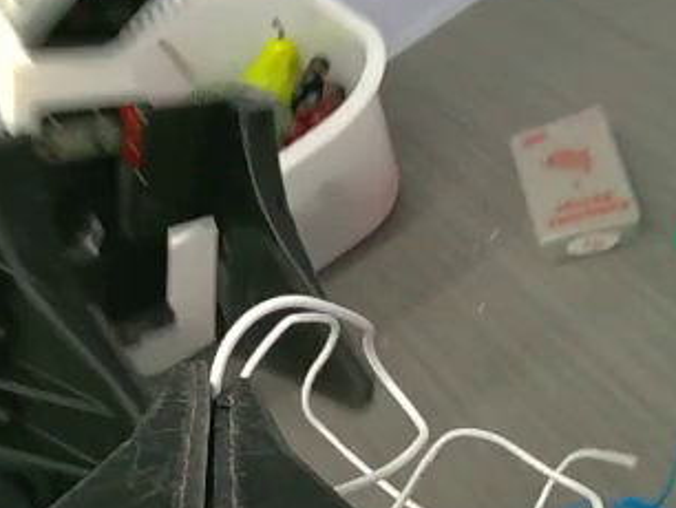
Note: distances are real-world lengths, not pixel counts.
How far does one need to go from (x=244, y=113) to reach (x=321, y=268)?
0.38 meters

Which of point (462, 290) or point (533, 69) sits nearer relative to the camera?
point (462, 290)

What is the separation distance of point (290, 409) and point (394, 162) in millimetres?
212

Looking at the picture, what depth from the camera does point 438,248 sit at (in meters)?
0.69

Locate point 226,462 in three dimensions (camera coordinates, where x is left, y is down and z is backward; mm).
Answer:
(13, 24, -99)

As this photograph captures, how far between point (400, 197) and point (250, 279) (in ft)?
1.35

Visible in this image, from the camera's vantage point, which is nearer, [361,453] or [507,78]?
[361,453]

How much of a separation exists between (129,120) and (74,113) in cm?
2.1

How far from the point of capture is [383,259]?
0.69m

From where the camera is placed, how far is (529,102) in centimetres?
75.2

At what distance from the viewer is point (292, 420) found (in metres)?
0.63

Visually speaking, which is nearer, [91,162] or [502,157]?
[91,162]

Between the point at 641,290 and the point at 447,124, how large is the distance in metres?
0.23

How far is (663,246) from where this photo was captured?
625 mm

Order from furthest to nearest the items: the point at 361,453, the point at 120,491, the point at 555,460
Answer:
1. the point at 361,453
2. the point at 555,460
3. the point at 120,491

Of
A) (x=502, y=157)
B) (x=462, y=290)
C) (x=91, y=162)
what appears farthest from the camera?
(x=502, y=157)

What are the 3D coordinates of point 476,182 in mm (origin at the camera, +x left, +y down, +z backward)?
(-108, -57, -715)

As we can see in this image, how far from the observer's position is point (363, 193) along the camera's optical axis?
0.66 metres

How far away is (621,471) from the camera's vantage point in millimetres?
537

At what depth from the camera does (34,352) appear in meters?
0.26

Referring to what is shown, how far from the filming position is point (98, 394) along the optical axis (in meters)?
0.25

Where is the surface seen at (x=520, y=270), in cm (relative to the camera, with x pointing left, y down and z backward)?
(-13.0, 1.3, -65.0)

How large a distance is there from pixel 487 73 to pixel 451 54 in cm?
4.9
